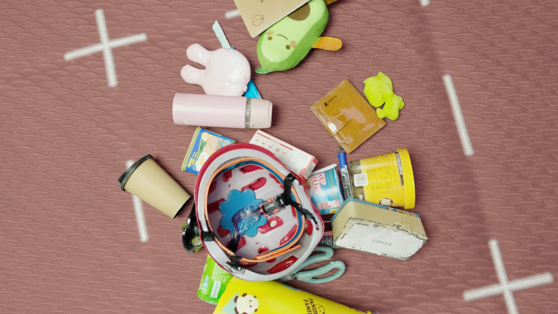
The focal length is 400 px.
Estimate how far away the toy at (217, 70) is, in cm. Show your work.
Edge pixels: (180, 70), (251, 70)
Actual span across the view: about 15.2 cm
Apparent span = 251 - 180 = 71 px
Depth = focal length * actual span / apparent span = 400 * 15.2 / 71 = 85.6 cm
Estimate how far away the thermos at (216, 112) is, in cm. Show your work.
Edge pixels: (172, 108), (272, 113)
Actual span across the view: about 20.9 cm
Apparent span = sqrt((272 - 172)^2 + (113 - 108)^2) = 100 px
Depth = focal length * actual span / apparent span = 400 * 20.9 / 100 = 83.6 cm
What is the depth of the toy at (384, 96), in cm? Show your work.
Edge pixels: (371, 76), (396, 119)
Actual span across the view: about 10.4 cm
Apparent span = sqrt((396 - 371)^2 + (119 - 76)^2) = 50 px
Depth = focal length * actual span / apparent span = 400 * 10.4 / 50 = 83.2 cm
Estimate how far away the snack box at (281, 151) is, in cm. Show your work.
Edge pixels: (255, 131), (313, 170)
Actual span across the view: about 14.1 cm
Apparent span = sqrt((313 - 255)^2 + (170 - 131)^2) = 70 px
Depth = focal length * actual span / apparent span = 400 * 14.1 / 70 = 80.6 cm
